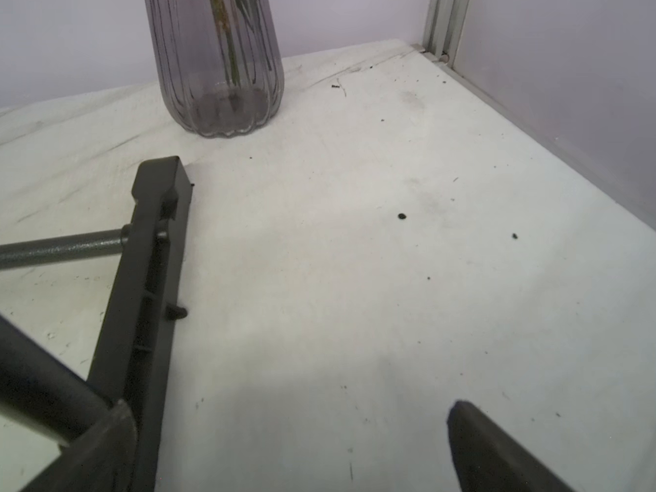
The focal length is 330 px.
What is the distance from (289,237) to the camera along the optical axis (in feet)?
0.647

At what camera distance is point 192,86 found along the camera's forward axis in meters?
0.237

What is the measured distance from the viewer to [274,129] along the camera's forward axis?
0.273 meters

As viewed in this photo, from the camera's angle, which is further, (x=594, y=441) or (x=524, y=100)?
(x=524, y=100)

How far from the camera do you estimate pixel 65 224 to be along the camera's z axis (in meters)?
0.198

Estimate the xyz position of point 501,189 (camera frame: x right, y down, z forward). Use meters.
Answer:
(0.111, -0.035, 0.231)

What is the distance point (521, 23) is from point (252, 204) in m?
0.314

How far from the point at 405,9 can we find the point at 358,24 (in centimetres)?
5.9

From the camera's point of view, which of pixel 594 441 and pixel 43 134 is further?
pixel 43 134

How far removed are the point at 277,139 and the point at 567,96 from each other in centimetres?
25.3

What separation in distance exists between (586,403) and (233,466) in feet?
0.462

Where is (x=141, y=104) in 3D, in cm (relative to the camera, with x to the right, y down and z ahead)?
(-18.6, -13.1, 30.1)

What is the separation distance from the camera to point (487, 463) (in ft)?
0.278

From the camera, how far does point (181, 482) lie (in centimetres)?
11.9

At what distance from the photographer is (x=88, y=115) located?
28.8cm

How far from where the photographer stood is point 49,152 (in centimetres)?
24.9

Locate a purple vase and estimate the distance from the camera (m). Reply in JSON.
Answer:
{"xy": [215, 47], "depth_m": 0.223}

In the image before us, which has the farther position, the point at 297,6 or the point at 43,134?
the point at 297,6
